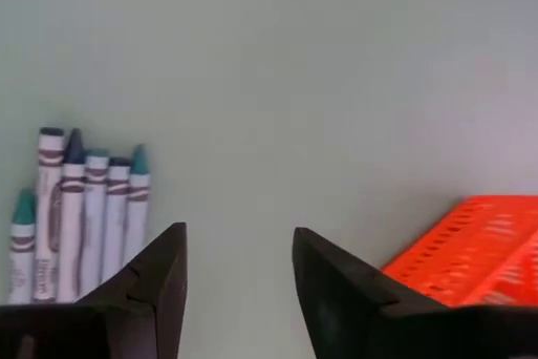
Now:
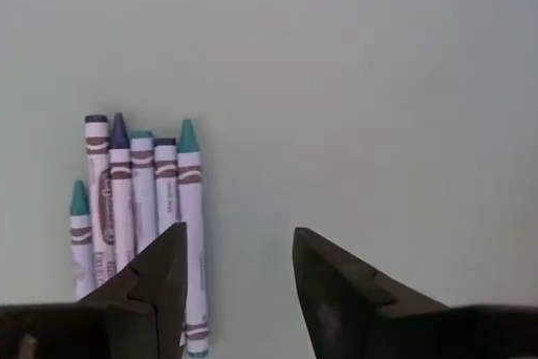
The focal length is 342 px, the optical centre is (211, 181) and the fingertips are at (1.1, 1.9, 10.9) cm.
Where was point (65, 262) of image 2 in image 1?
[1, 269]
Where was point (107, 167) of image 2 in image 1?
[60, 180]
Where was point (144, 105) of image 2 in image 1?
[102, 125]
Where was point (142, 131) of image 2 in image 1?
[99, 150]
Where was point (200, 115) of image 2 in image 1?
[153, 141]
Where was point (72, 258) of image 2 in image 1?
[11, 265]
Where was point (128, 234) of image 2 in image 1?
[75, 244]
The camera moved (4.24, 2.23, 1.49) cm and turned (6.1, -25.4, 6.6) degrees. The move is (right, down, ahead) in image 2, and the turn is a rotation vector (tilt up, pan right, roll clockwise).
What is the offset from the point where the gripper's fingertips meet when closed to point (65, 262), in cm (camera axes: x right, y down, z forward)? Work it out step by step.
Match in image 1: (1, 269)
Lens distortion: small
With the camera's turn undone = (1, 269) rotated by (-6.1, 25.4, -6.6) degrees = (182, 307)
Disparity in x = 182 − 65 = 117 px
Pixels from centre = 182 − 211 = -29 px
Depth = (focal length × move right − pixels from centre × move ahead) ÷ disparity = (342 × 4.24 − (-29) × 1.49) ÷ 117 = (1450.08 − (-43.21)) ÷ 117 = 1493.29 ÷ 117 = 12.8 cm
Right of the camera = (x − centre x) × depth ÷ focal length = (65 − 211) × 12.8 ÷ 342 = -5.5 cm
Down from the camera = (y − centre y) × depth ÷ focal length = (262 − 181) × 12.8 ÷ 342 = 3.0 cm
Offset = (right, down, depth) − fingertips = (-5.5, 3.0, 12.8) − (1.1, 1.9, 10.9) = (-6.6, 1.1, 1.9) cm
Is that point where the fingertips would close? no
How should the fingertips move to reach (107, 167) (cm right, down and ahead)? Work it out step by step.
Match in image 1: (60, 180)
Lens distortion: small
With the camera's turn undone = (60, 180) rotated by (-6.1, 25.4, -6.6) degrees = (223, 223)
Disparity in x = 223 − 107 = 116 px
Pixels from centre = 223 − 211 = 12 px
Depth = (focal length × move right − pixels from centre × move ahead) ÷ disparity = (342 × 4.24 − 12 × 1.49) ÷ 116 = (1450.08 − 17.88) ÷ 116 = 1432.2 ÷ 116 = 12.3 cm
Right of the camera = (x − centre x) × depth ÷ focal length = (107 − 211) × 12.3 ÷ 342 = -3.7 cm
Down from the camera = (y − centre y) × depth ÷ focal length = (167 − 181) × 12.3 ÷ 342 = -0.5 cm
Offset = (right, down, depth) − fingertips = (-3.7, -0.5, 12.3) − (1.1, 1.9, 10.9) = (-4.8, -2.4, 1.4) cm
Is that point where the fingertips would close? no
